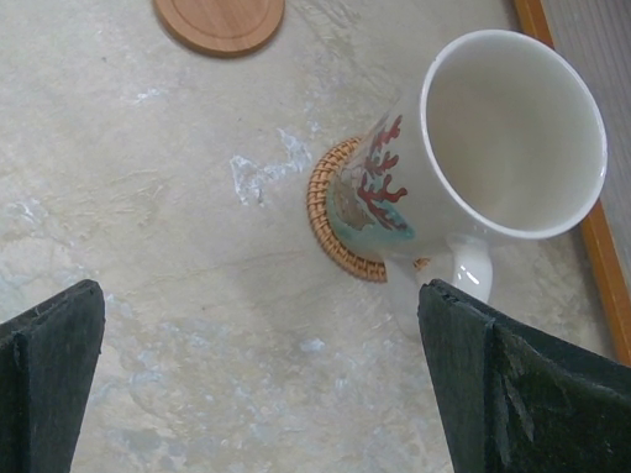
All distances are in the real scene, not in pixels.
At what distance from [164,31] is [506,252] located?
0.920 feet

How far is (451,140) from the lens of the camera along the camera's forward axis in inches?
12.13

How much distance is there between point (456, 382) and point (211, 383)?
0.214 meters

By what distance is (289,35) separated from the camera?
371 mm

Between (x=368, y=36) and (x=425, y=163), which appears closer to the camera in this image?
(x=425, y=163)

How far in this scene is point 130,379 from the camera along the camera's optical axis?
0.296 metres

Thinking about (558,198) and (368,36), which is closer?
(558,198)

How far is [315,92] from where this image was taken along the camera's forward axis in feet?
1.212

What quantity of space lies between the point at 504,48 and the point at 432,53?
0.560ft

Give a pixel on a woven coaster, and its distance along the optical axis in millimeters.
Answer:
[324,229], 347 millimeters

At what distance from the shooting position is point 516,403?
0.096 m

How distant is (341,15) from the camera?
0.388 meters

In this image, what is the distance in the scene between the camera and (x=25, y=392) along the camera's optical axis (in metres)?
0.096

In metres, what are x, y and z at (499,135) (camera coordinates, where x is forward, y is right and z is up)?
(0.290, 0.096, 0.053)

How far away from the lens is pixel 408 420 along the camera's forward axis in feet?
1.136

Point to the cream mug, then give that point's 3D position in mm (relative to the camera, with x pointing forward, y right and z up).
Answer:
(488,153), at (301, 93, 45)

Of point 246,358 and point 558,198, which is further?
point 246,358

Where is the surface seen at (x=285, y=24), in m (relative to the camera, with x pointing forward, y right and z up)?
(0.372, -0.021, 0.148)

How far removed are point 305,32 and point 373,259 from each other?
16.7 cm
